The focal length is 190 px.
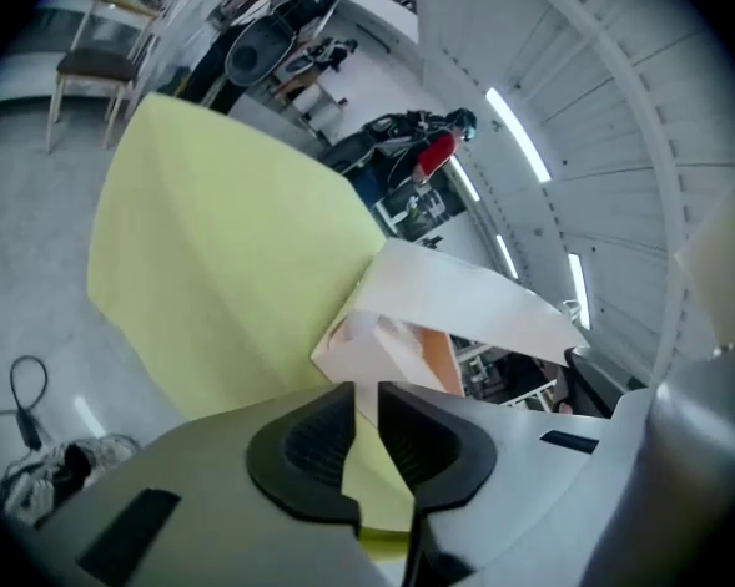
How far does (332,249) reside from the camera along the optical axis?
29.2 centimetres

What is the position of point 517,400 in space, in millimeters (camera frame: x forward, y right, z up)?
(2202, 2256, -1628)

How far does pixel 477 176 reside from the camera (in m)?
3.855

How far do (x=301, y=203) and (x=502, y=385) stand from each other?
4.222m

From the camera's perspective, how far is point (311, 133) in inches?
105.08

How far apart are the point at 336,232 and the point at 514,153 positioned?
143.62 inches

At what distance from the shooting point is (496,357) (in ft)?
11.688

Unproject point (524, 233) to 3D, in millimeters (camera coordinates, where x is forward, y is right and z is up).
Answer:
(3315, 3417, 1281)

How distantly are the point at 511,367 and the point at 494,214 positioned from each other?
361.2cm

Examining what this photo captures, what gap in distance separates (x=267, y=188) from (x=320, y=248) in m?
0.108

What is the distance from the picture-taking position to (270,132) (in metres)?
2.015

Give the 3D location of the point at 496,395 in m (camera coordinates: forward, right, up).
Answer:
(2.903, 2.397, -1.919)

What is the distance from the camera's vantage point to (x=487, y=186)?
12.183ft

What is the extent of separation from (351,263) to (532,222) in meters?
4.232

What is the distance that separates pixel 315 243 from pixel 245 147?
6.84 inches

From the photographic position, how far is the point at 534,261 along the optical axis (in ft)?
11.331

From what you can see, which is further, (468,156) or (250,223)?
(468,156)

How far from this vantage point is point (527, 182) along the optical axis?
2.280 meters

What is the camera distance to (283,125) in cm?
204.7
